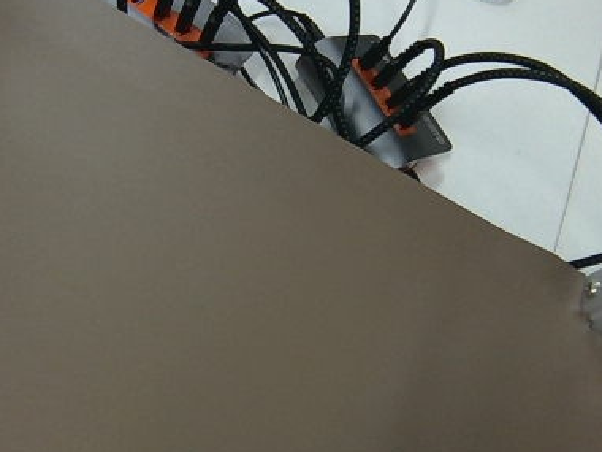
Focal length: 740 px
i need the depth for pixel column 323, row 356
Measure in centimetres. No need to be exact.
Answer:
Around 32 cm.
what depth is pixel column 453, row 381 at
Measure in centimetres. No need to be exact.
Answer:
Maybe 34 cm.
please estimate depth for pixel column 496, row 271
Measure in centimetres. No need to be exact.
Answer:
Depth: 37 cm.
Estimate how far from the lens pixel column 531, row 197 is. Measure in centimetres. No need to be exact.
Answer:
Its depth is about 51 cm.
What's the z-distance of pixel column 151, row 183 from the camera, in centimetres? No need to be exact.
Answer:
33 cm from the camera.
